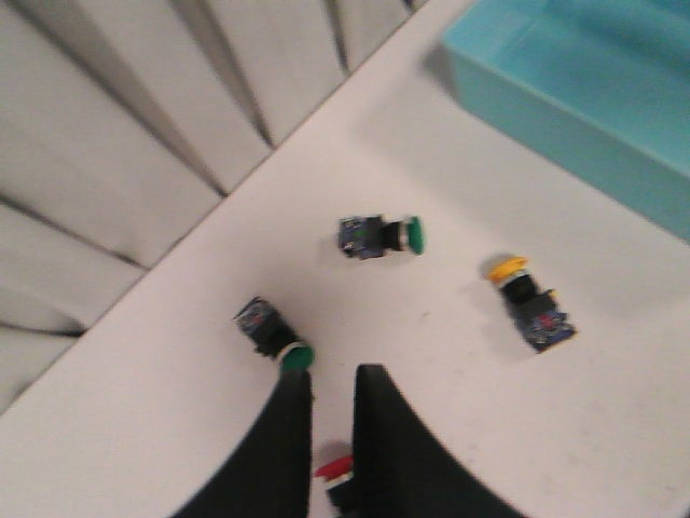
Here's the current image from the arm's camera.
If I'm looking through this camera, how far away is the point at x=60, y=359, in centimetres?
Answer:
53.4 centimetres.
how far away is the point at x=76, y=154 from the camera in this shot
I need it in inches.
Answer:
15.3 inches.
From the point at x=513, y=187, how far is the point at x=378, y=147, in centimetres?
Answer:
14.3 centimetres.
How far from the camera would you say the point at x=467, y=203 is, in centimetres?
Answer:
51.0 centimetres.
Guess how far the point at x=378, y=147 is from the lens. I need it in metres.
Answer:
0.556 metres.
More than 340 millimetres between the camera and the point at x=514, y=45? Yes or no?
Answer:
Yes.
